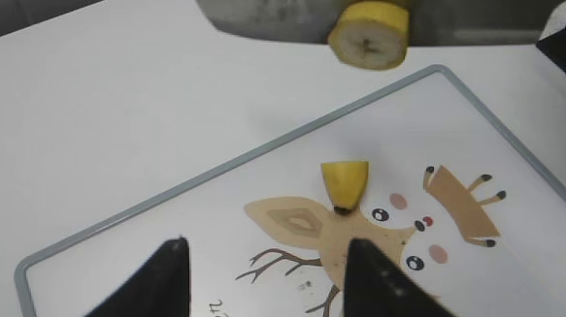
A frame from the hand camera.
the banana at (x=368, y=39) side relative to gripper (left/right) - Right
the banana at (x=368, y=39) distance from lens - 24cm
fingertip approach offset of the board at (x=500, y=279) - 16cm
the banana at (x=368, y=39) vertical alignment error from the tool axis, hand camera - 4cm up
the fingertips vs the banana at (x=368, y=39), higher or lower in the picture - Lower
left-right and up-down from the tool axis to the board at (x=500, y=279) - 15cm to the right and 12cm down
